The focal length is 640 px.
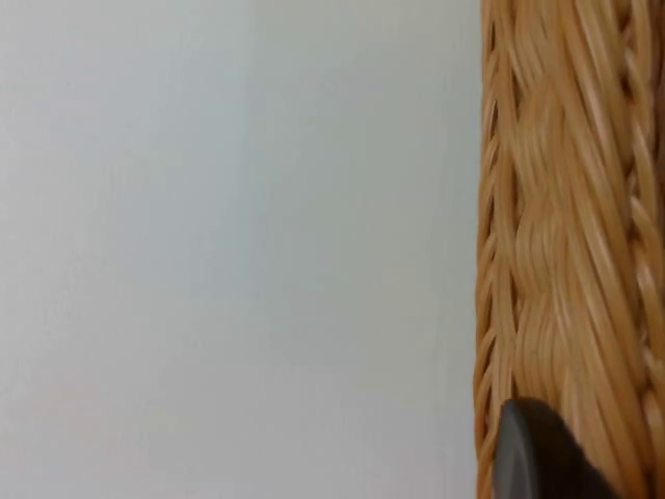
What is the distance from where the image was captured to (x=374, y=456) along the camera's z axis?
18.8 centimetres

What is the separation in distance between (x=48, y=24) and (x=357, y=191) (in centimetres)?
10.0

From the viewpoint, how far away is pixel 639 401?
0.317 feet

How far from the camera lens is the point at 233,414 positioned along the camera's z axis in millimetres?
180

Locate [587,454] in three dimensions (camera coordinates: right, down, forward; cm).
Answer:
(3.8, 2.9, 9.6)

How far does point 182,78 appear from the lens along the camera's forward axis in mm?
189

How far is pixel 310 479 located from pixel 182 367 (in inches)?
1.90

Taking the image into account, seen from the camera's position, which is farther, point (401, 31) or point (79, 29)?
point (401, 31)

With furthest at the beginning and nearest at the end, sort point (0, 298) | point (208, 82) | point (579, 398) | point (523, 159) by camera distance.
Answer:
1. point (208, 82)
2. point (0, 298)
3. point (523, 159)
4. point (579, 398)

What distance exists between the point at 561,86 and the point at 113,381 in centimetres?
13.3

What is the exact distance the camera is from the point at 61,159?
0.178 metres

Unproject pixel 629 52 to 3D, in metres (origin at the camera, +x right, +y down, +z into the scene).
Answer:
(0.048, -0.034, 0.106)

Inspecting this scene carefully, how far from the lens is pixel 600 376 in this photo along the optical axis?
3.83 inches

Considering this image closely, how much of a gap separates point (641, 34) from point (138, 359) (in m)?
0.141

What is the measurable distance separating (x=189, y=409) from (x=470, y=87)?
13.5 cm

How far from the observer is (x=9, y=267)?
17.1cm

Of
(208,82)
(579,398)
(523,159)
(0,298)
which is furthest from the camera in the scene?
(208,82)

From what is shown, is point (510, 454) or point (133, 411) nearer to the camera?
point (510, 454)

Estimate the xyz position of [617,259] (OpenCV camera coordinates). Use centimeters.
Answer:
(4.4, 0.0, 10.0)

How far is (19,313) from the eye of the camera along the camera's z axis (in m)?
0.170

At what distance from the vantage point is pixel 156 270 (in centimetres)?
18.0
